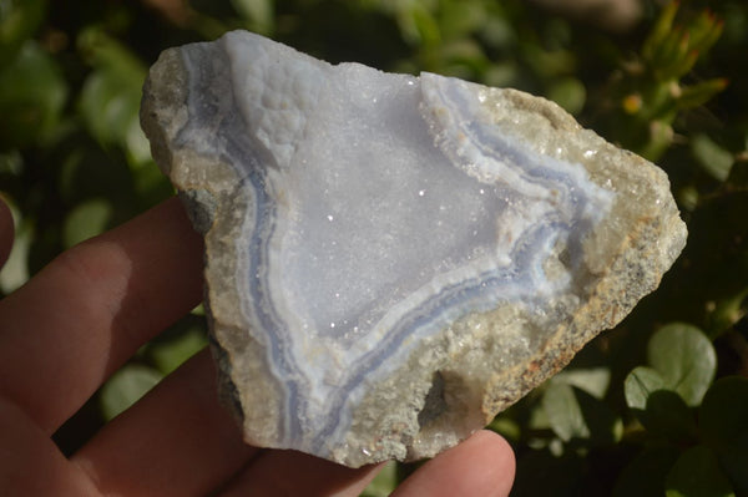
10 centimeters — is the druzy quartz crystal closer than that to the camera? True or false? False
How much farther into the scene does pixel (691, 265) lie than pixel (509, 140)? 4.4 centimeters more distance.
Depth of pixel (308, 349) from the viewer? It's 22.3 centimeters away.
